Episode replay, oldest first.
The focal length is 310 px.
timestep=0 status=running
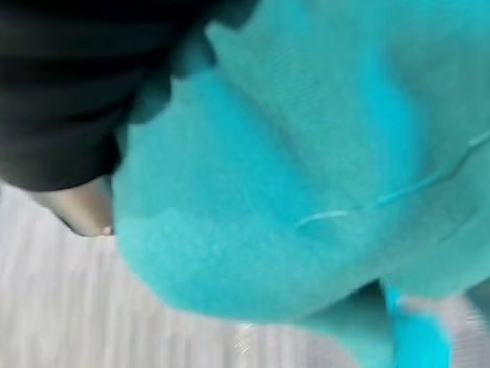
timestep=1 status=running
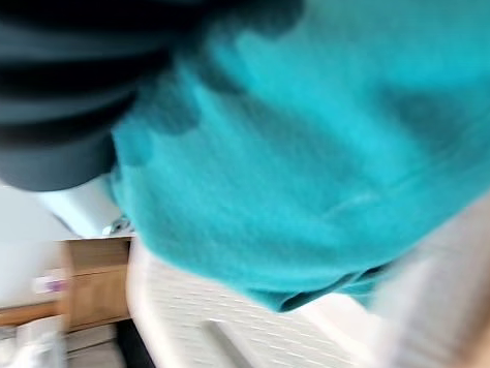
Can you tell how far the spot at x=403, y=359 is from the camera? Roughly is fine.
The spot at x=403, y=359 sits about 0.17 m away.

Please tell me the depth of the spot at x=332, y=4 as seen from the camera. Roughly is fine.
Roughly 0.09 m from the viewpoint.

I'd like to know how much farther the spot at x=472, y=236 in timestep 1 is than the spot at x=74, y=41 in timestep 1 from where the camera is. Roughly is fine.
Something like 0.06 m.

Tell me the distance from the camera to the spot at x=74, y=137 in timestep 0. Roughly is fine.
Its depth is about 0.08 m.

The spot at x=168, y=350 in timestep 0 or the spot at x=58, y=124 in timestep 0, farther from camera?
The spot at x=168, y=350 in timestep 0 is farther.

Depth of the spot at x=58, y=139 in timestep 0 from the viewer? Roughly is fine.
0.08 m, roughly.

